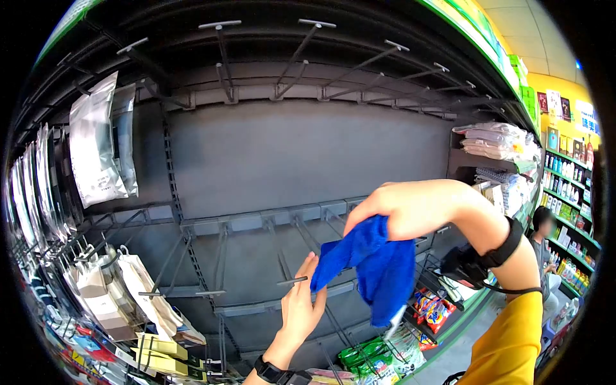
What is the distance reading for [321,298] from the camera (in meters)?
0.290

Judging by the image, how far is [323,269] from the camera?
196mm

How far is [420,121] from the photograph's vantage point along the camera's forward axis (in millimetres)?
497

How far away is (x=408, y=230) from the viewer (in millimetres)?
150

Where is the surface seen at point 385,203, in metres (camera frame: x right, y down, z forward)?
(0.070, 0.009, 0.166)

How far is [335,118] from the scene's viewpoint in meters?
0.425

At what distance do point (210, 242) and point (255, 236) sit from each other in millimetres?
118

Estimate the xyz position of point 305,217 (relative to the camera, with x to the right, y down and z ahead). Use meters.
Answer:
(-0.001, 0.054, 0.451)

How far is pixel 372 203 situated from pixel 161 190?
0.435 meters

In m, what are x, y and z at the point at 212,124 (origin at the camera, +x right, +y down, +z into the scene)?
(-0.193, -0.142, 0.357)

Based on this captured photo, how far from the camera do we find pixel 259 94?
339 mm

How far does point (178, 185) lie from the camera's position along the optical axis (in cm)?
37.6

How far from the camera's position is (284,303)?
0.972 feet

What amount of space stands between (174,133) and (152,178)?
0.120 m

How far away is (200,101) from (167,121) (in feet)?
0.306

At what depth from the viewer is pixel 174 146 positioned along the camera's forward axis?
0.346m
